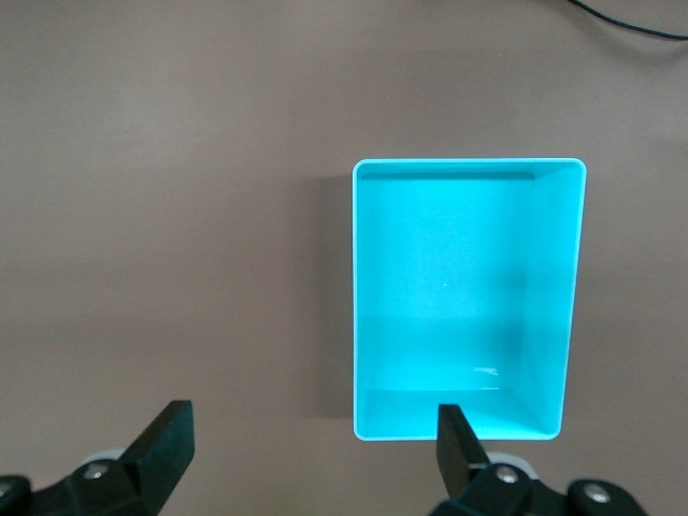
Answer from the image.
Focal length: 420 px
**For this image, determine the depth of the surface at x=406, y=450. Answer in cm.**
59.8

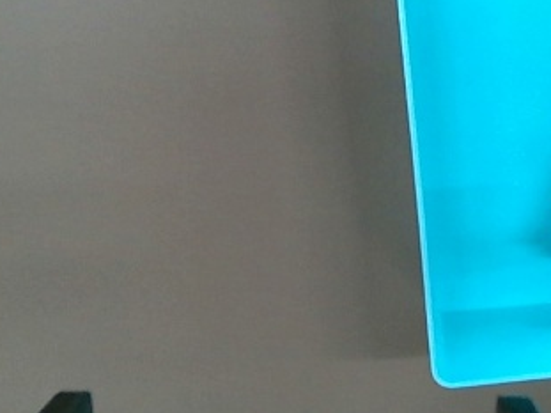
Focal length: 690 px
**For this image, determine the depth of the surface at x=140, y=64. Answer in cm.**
56.3

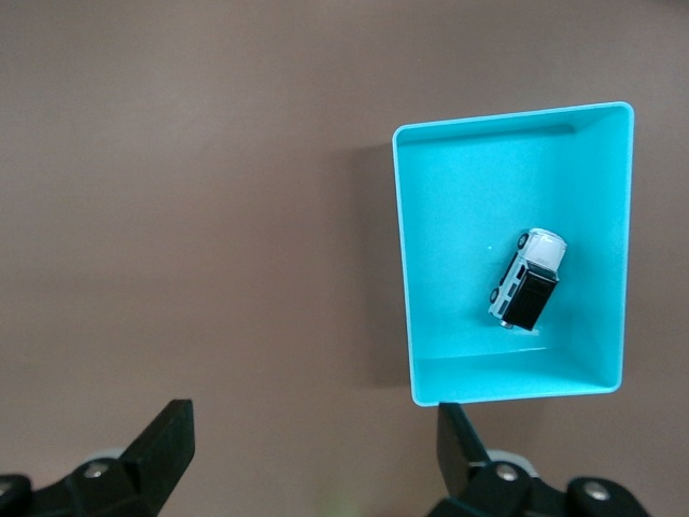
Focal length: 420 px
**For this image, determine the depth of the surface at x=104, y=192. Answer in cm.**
55.6

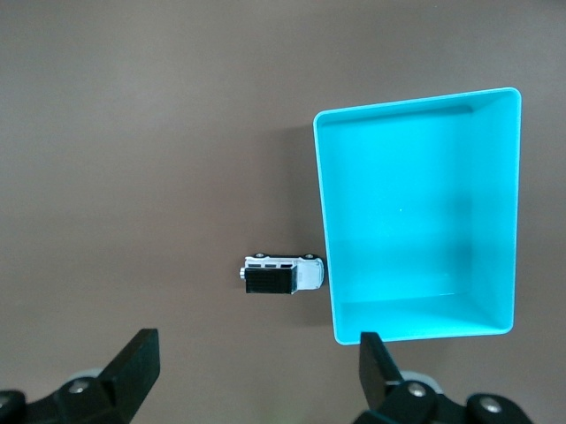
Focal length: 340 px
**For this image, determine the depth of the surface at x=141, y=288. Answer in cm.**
59.7

